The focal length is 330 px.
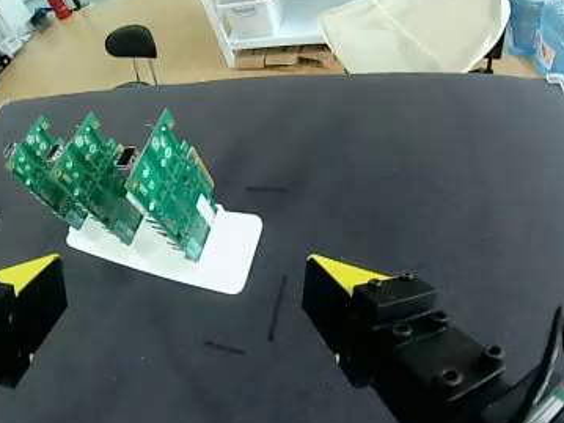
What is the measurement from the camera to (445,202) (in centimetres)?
28.8

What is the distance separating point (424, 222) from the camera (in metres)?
0.284

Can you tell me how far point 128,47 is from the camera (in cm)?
104.6

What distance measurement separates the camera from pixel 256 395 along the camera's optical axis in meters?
0.235

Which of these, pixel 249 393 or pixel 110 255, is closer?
pixel 249 393

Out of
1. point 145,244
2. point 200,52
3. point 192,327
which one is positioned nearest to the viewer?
point 192,327

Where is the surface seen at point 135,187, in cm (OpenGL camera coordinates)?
(-8.5, 1.2, -18.2)

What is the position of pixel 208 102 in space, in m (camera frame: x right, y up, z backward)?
(-0.098, 0.147, -0.426)

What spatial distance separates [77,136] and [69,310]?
20.0 centimetres

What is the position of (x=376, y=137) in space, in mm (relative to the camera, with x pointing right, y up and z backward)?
(103, 74, -341)

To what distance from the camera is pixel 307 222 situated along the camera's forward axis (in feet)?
1.013

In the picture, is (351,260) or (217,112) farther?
(217,112)

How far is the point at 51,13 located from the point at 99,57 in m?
2.212

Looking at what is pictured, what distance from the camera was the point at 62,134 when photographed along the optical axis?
1.530ft

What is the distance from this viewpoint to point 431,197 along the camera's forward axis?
0.966ft

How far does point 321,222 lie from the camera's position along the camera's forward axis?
30.7 cm

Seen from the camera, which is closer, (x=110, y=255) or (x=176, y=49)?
(x=110, y=255)

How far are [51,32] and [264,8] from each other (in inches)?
128.68

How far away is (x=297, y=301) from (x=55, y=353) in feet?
0.826

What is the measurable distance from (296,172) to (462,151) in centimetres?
18.2

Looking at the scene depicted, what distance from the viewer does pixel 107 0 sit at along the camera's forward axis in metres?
2.887

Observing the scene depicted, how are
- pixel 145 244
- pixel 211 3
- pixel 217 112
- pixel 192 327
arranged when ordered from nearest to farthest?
pixel 192 327 → pixel 145 244 → pixel 217 112 → pixel 211 3

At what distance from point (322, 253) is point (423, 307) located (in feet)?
0.686
